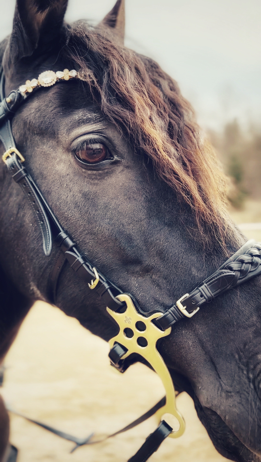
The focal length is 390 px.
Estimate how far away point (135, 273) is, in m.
0.48
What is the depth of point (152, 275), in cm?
47.4
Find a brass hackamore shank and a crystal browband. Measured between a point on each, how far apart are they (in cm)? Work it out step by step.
Brass hackamore shank: at (147, 353), depth ~ 46.8 cm
Crystal browband: at (48, 80), depth ~ 51.5 cm
Offset across the image ~ 36.5 cm
Depth offset = 51.5 - 46.8 = 4.7 cm
Total distance = sqrt(offset across the image**2 + depth offset**2) = sqrt(36.5**2 + 4.7**2) = 36.8 cm
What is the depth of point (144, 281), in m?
0.47
